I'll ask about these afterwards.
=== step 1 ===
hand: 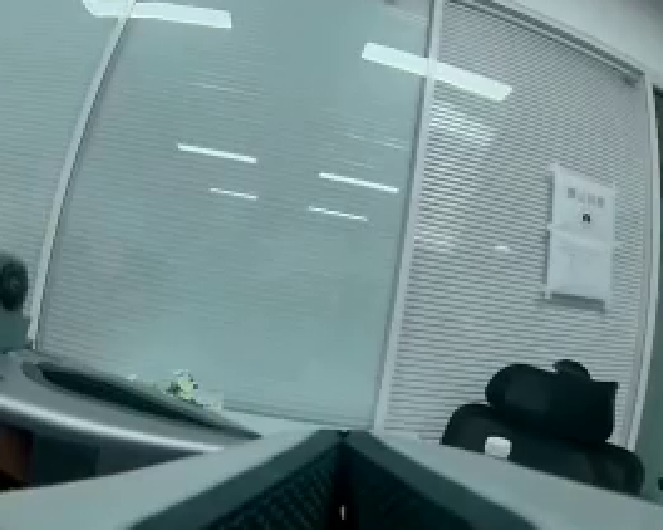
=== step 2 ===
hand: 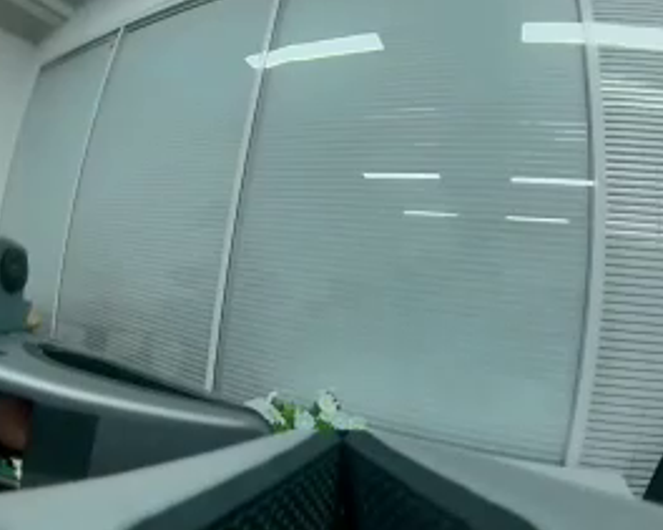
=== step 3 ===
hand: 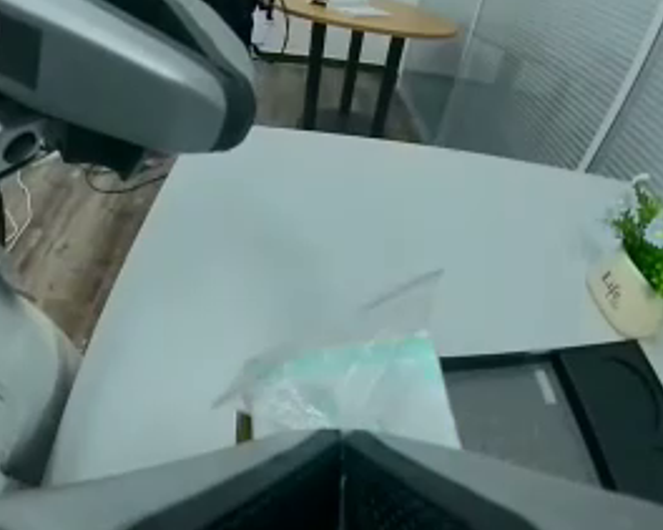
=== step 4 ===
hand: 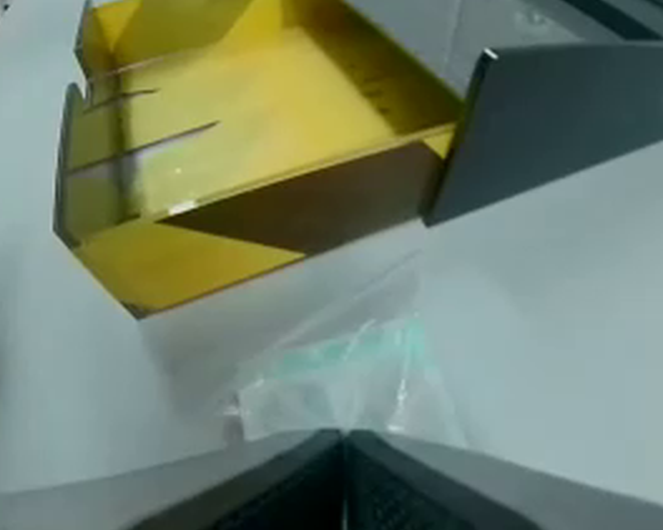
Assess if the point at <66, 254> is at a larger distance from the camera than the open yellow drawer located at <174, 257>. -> yes
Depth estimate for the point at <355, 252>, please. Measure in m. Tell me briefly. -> Looks like 0.152m.
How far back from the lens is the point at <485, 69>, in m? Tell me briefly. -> Maybe 0.098m.
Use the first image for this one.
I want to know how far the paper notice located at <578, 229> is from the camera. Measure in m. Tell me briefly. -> 1.283m or so.
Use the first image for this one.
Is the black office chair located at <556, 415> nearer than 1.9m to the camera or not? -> yes
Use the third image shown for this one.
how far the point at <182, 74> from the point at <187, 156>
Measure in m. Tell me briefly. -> About 0.507m, straight-line.
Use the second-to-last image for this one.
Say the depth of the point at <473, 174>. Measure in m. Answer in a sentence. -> The point at <473, 174> sits about 0.635m away.
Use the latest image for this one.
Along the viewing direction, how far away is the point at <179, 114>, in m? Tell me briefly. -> Around 0.191m.
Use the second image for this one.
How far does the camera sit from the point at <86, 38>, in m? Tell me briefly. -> 1.974m.
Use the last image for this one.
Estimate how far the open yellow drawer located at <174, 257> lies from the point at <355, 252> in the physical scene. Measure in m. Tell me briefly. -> About 0.070m apart.
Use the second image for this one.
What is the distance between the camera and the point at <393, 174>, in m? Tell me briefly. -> Approximately 1.089m.
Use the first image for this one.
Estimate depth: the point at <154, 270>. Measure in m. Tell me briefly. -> About 1.107m.
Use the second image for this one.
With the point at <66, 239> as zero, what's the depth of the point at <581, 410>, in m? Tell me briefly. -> Approximately -0.972m.
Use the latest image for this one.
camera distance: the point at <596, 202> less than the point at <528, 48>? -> no
